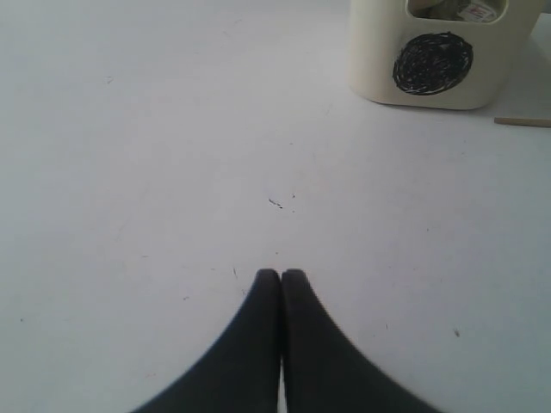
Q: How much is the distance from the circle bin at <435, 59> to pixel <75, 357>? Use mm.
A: 363 millimetres
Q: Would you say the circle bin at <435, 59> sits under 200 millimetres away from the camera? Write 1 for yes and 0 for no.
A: 0
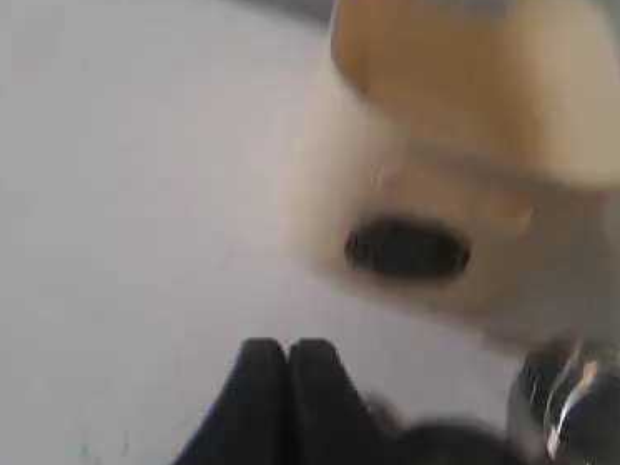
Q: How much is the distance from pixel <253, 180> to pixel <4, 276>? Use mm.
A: 177 millimetres
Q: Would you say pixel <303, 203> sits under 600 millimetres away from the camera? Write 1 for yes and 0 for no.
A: 1
